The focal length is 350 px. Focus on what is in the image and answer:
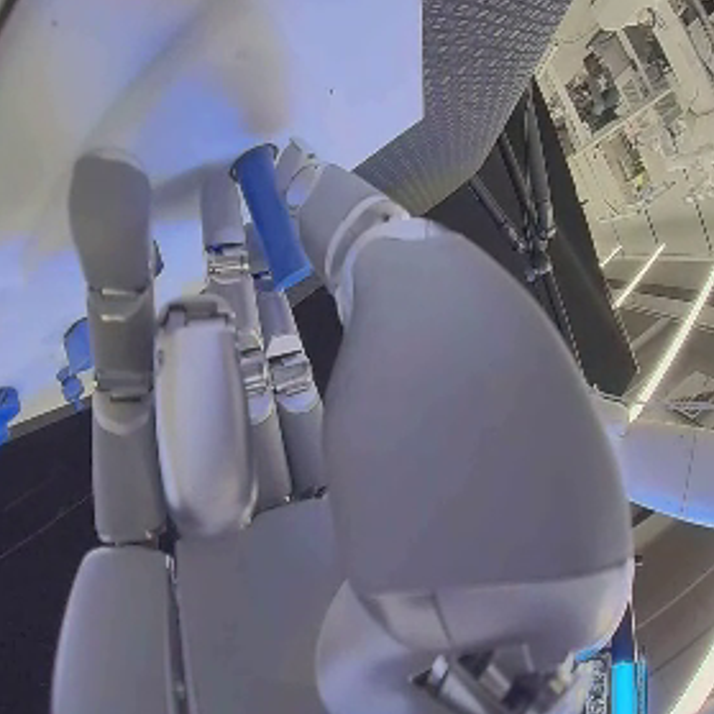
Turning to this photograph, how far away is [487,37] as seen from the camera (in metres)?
0.144

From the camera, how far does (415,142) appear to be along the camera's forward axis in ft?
0.791

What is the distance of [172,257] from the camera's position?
15.6 centimetres

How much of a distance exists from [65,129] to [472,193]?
67.4 centimetres

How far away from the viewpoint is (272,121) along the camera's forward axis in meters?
0.117

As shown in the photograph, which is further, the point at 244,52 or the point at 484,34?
the point at 484,34

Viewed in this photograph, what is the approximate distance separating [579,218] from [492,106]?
1285 mm

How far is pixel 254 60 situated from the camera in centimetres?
8.3

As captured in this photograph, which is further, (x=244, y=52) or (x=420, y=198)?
(x=420, y=198)

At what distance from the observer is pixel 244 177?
118 mm

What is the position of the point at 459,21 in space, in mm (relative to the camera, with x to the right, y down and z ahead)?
(48, -121, 122)

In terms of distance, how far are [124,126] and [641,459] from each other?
1.736 feet

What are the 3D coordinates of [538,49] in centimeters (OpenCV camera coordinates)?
(12.9, -16.6, 18.0)

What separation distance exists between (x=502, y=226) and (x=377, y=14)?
1.949ft

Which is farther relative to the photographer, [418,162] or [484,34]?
[418,162]

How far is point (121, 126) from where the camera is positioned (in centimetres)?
7.0

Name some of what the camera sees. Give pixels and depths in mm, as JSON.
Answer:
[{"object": "blue peg", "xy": [272, 208], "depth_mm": 117}]

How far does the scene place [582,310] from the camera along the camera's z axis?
4.095 ft
